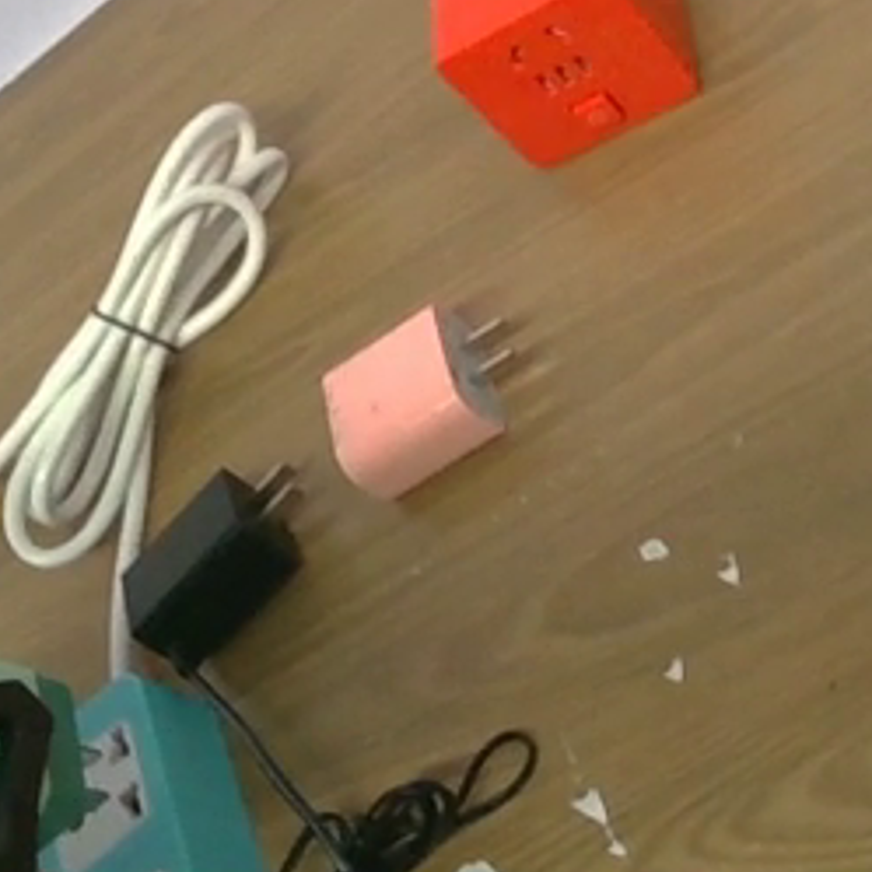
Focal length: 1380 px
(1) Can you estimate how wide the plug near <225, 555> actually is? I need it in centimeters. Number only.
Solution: 3.8
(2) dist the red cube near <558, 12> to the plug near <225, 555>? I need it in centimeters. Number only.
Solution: 18.1
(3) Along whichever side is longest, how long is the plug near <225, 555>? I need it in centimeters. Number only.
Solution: 6.6
